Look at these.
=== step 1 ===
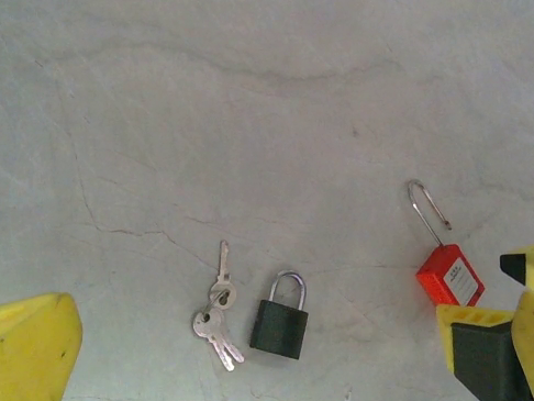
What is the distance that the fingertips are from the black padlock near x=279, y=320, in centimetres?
Around 17.9 cm.
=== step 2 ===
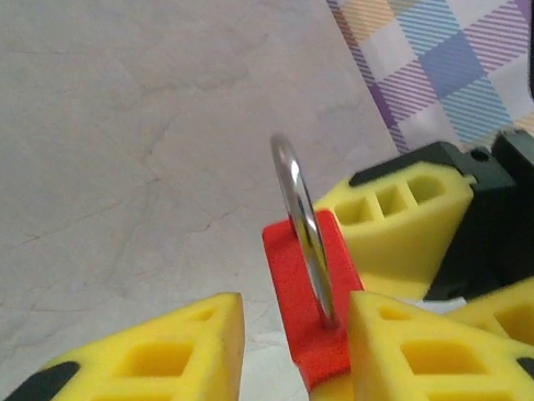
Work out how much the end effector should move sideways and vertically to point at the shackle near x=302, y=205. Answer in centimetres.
0.1 cm right and 2.1 cm up.
